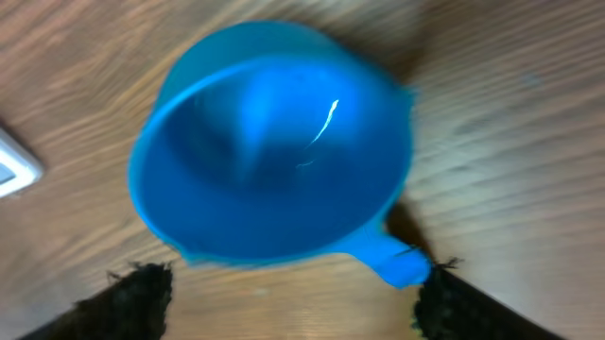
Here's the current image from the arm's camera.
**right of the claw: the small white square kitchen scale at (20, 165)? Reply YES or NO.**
NO.

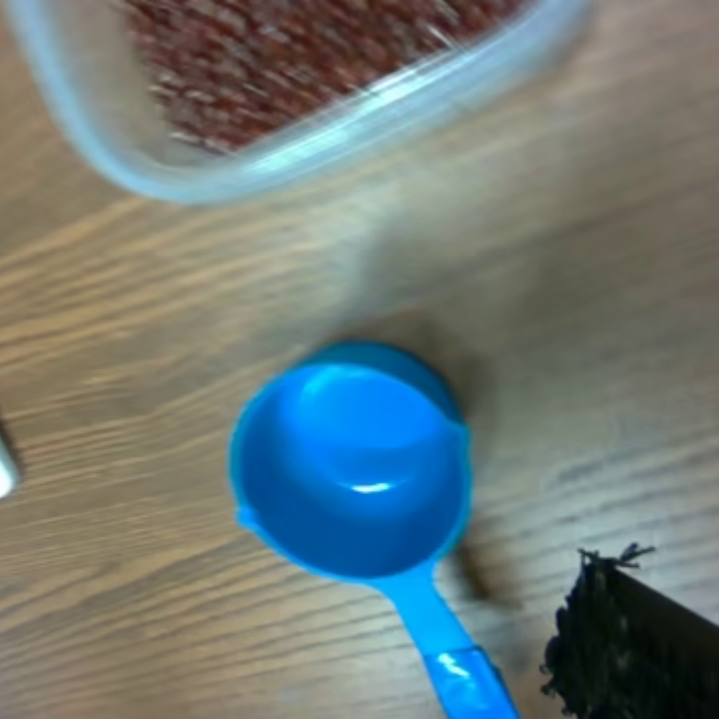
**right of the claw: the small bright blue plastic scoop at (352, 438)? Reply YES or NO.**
YES.

